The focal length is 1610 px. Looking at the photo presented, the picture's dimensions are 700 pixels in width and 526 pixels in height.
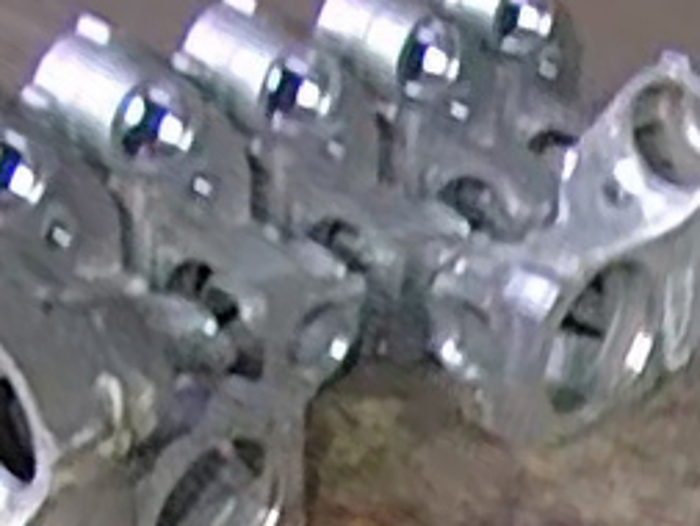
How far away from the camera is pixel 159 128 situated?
1.394 meters

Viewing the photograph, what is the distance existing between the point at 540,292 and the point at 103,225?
371 millimetres

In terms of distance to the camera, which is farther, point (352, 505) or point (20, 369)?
point (352, 505)

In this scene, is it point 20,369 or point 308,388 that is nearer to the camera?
point 20,369

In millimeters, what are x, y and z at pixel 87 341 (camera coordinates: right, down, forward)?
(-160, 48, 979)

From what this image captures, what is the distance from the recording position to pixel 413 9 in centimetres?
160.2

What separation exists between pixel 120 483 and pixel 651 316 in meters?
0.610

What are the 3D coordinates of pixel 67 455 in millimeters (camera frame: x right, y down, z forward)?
(-169, 116, 966)

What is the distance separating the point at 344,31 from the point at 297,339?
330mm

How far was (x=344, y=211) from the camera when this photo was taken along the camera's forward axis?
61.54 inches

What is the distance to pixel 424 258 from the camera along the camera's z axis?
1.463 m

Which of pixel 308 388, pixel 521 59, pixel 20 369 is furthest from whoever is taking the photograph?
pixel 521 59

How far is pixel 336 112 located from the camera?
1538 millimetres

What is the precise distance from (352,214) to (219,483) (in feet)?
1.307

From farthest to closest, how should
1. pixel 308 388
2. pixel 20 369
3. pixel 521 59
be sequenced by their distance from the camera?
pixel 521 59
pixel 308 388
pixel 20 369

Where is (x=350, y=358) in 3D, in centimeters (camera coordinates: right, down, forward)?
(0.0, 8.7, 146.8)

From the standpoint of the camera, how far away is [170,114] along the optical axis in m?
1.403

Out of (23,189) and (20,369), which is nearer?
(20,369)

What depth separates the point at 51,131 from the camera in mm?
1338

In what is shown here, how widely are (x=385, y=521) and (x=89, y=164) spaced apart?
0.383 meters

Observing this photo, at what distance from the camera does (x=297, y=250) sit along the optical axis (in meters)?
1.443

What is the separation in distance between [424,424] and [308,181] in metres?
0.267

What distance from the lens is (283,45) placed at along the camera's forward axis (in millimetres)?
1510
